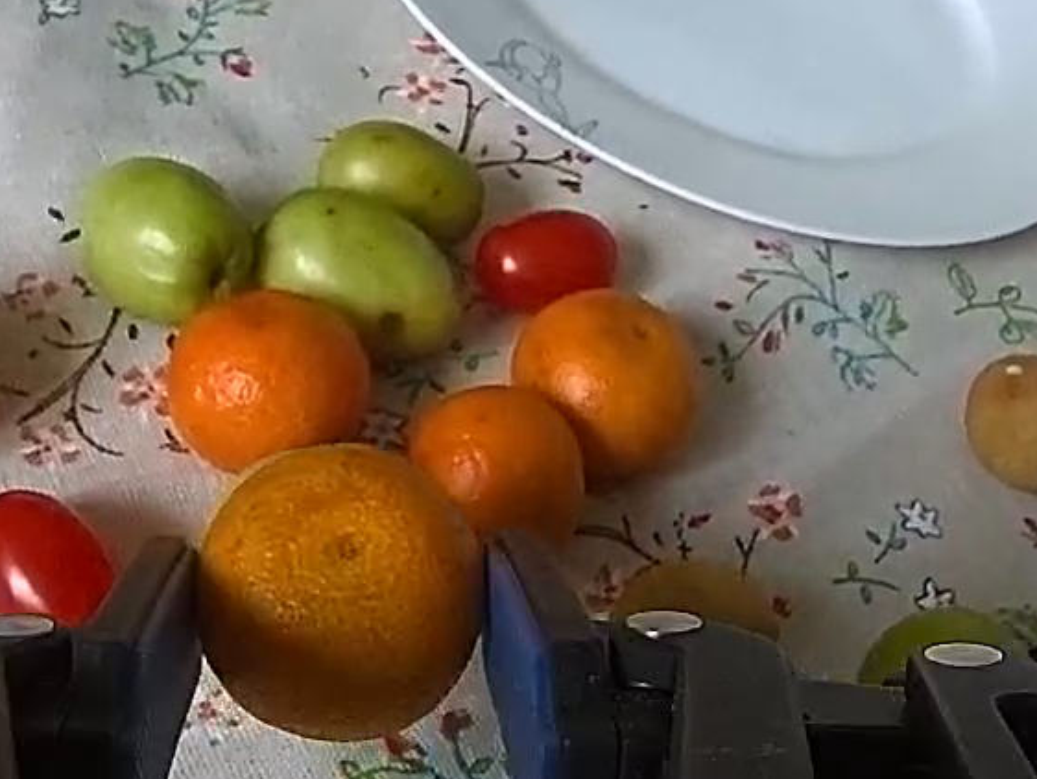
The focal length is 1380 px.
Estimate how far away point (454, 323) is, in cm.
23.9
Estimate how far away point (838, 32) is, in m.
0.34
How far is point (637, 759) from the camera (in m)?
0.10
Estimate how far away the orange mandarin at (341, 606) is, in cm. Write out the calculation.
True size ≈ 3.2 cm
Edge pixels: (341, 445), (341, 741)
Size in pixels = 741 − 445 = 296 px
Depth = focal length × true size ÷ size in pixels = 1380 × 3.2 ÷ 296 = 14.9 cm
